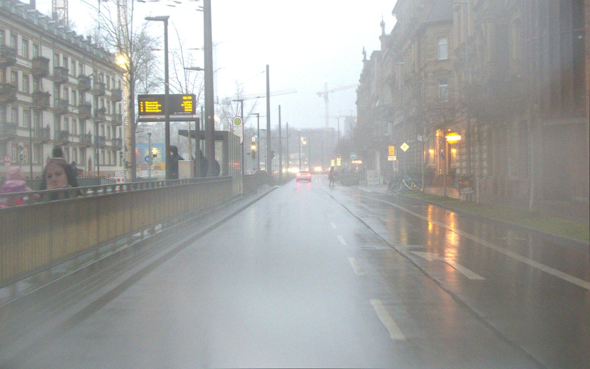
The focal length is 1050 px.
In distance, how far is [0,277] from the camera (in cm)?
947

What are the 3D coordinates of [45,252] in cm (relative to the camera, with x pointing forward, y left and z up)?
(1104, 260, -75)

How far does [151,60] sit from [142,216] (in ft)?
16.1

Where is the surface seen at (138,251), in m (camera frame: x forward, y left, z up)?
(16.37, 2.40, -1.10)

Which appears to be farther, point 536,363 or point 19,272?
point 19,272

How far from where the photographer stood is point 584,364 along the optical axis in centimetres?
856

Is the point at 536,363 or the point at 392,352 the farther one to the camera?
the point at 392,352

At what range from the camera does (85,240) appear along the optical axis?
43.1 ft

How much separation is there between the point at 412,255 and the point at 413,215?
8.86 ft

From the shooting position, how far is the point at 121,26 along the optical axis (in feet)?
69.5

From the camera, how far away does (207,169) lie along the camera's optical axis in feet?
99.0

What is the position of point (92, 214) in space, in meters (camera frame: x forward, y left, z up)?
(13.64, 2.60, -0.44)

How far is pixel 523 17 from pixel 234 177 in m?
17.5

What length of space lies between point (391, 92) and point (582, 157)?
28.8 metres

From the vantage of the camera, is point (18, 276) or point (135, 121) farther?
point (135, 121)

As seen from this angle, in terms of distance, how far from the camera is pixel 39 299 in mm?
10137

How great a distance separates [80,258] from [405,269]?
59.2 meters

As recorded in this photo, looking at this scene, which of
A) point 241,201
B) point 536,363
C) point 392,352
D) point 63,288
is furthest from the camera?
point 241,201

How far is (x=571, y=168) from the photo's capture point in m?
44.0

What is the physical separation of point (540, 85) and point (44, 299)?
2353cm

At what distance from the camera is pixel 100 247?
1418 cm

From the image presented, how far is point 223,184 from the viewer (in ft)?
111

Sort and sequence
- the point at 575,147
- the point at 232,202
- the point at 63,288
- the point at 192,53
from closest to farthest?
the point at 63,288 < the point at 192,53 < the point at 232,202 < the point at 575,147
